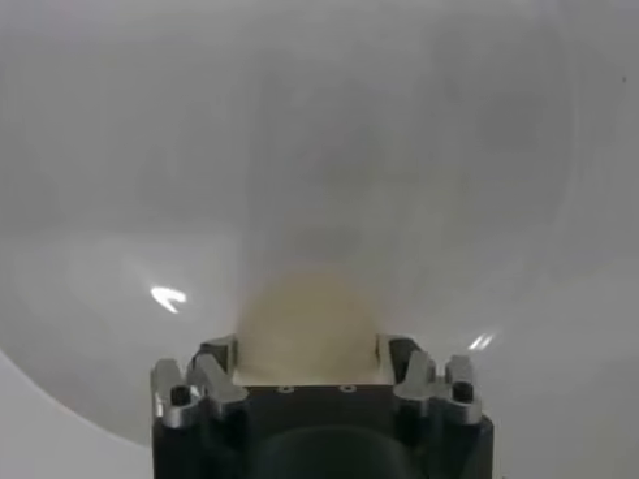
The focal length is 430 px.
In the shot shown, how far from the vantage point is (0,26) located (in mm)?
180

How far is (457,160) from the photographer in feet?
0.765

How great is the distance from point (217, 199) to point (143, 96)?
6.1 centimetres

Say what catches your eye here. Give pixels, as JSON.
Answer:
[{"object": "bun", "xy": [307, 319]}]

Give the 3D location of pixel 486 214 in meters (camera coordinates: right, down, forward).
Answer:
(0.089, -0.014, 0.238)

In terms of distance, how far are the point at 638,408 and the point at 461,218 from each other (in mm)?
188

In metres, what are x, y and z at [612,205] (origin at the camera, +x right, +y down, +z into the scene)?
(0.170, -0.020, 0.261)

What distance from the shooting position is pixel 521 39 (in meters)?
0.224

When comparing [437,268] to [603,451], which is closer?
[437,268]

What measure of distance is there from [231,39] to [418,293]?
0.164m

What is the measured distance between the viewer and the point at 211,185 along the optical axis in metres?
0.216

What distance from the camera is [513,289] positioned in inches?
9.67

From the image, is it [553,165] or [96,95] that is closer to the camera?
[96,95]

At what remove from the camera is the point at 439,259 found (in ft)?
0.790

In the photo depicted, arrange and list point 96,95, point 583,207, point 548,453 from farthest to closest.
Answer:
point 548,453 > point 583,207 > point 96,95

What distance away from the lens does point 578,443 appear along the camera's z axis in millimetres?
289

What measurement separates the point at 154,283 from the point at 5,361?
0.299ft

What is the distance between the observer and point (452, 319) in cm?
24.5
